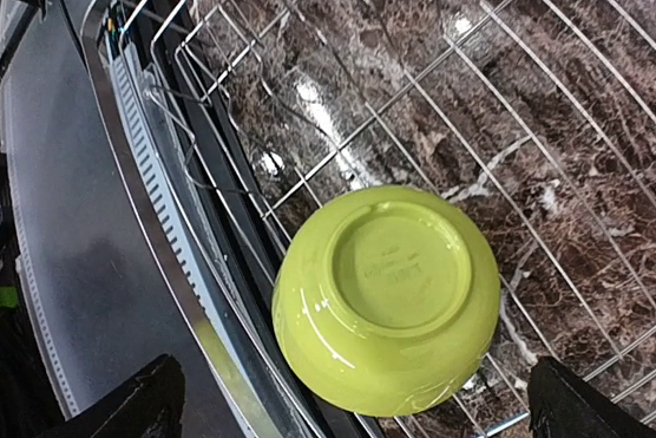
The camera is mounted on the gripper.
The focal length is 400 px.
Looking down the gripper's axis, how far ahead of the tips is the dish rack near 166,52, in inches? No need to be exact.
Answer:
12 inches along the approach axis.
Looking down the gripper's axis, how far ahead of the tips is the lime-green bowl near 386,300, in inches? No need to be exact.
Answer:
2 inches along the approach axis.
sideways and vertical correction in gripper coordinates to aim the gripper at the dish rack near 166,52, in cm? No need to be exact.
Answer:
Go 19 centimetres to the left and 5 centimetres up.
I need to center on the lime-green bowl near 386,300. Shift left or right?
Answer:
I'm going with right.
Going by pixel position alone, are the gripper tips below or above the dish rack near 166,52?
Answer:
The gripper tips appear below the dish rack near 166,52 in the image.
